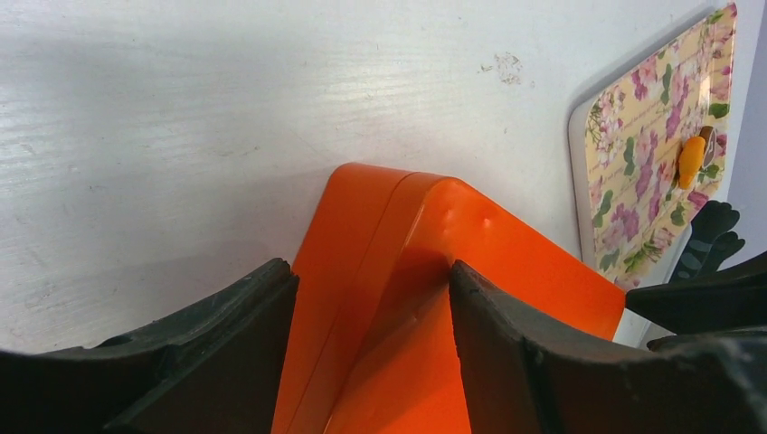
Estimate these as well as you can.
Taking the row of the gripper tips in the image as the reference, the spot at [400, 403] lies below it.
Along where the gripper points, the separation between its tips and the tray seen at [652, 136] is 21.9 cm.
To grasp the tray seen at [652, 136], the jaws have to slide right.
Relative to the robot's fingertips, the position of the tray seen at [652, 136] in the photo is higher.
